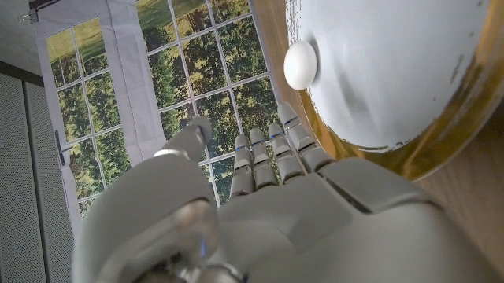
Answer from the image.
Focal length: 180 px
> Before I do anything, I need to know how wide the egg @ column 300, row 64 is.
4.2cm.
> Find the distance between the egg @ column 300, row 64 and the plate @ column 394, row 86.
12.0cm.
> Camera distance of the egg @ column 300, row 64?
22.5cm.
